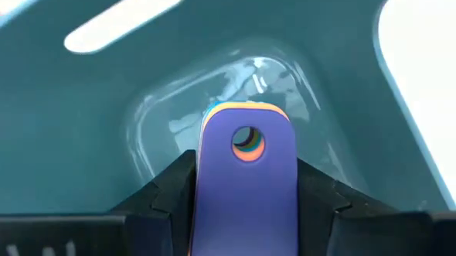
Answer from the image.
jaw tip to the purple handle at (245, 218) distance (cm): 3
